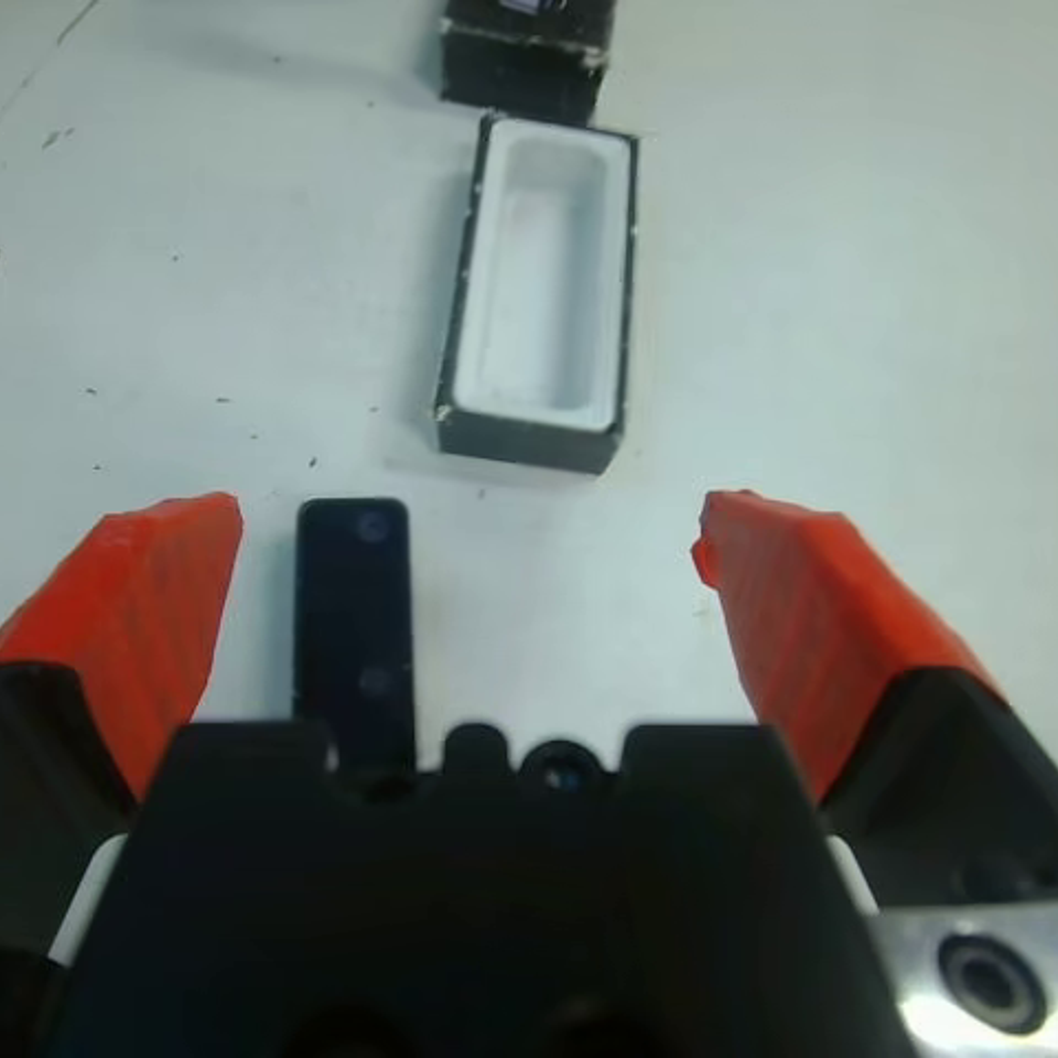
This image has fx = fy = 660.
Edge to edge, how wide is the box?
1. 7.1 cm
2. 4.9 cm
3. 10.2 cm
2
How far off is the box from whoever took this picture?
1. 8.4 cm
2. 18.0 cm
2
